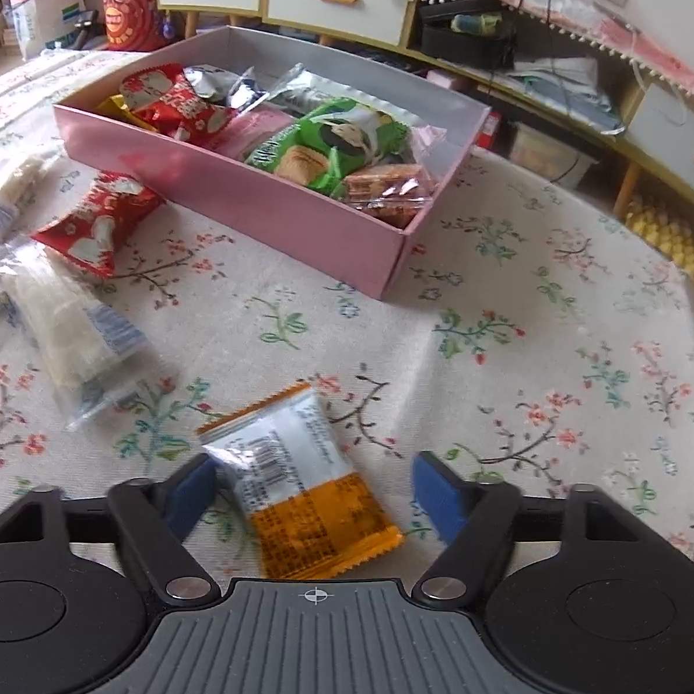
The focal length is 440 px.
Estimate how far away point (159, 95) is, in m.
0.207
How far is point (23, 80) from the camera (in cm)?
33.3
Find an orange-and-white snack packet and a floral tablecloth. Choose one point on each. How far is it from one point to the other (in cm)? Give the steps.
Orange-and-white snack packet: at (299, 484), depth ≈ 14.6 cm
Floral tablecloth: at (520, 361), depth ≈ 20.0 cm
Difference across the image ≈ 11.4 cm
Depth difference = 20.0 − 14.6 = 5.4 cm
Distance = √(difference across the image² + depth difference²) = √(11.4² + 5.4²) = 12.6 cm
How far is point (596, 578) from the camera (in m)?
0.051
